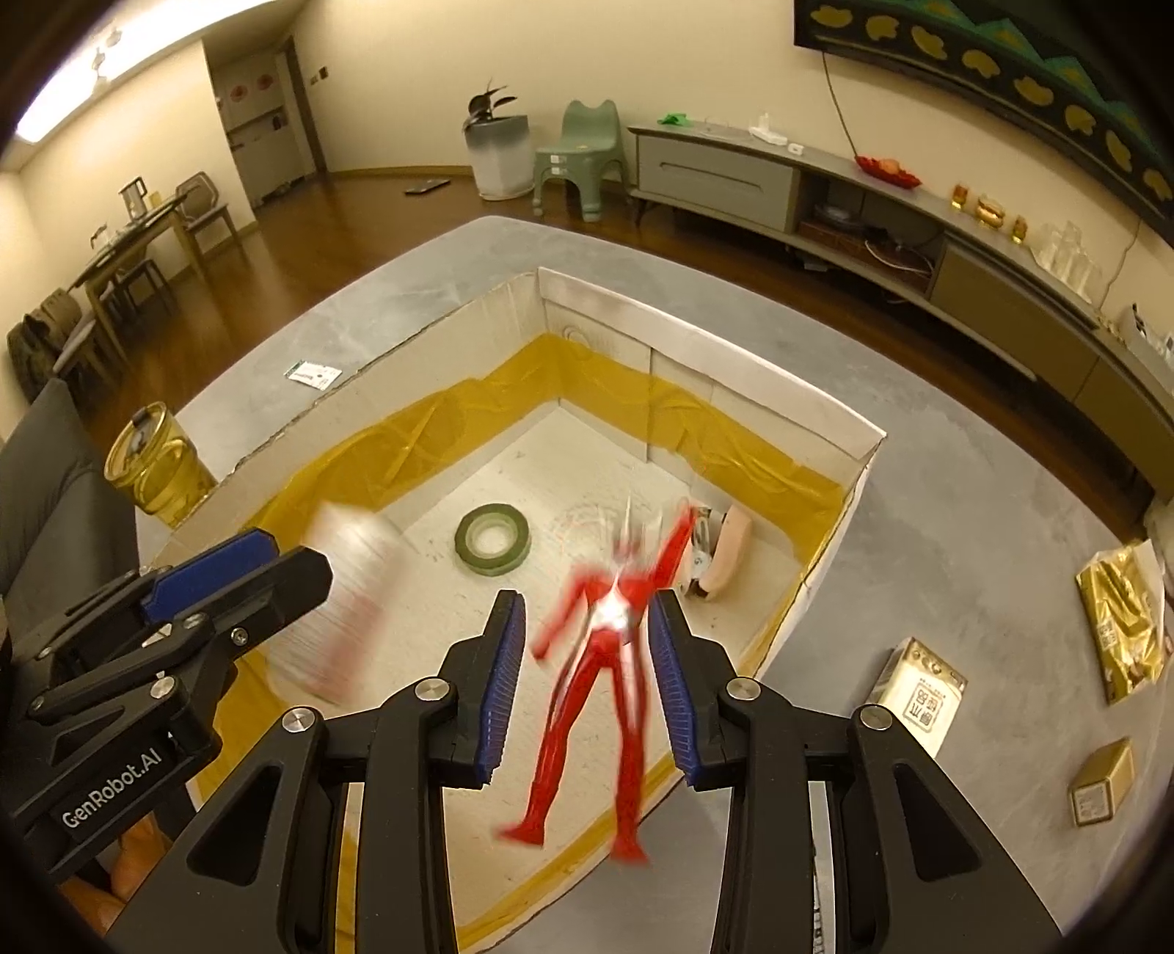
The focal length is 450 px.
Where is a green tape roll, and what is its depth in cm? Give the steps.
Location: (507, 518)
Edges: (454, 540), (530, 540)
Size in pixels = 530 − 454 = 76 px
True size ≈ 4.9 cm
Depth = focal length × true size / size in pixels = 450 × 4.9 / 76 = 29.0 cm
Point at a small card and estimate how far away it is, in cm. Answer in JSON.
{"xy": [303, 372], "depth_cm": 43.4}
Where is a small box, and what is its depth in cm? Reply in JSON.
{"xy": [919, 687], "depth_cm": 17.7}
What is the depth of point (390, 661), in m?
0.24
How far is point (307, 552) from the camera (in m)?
0.12
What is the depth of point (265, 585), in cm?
10.2
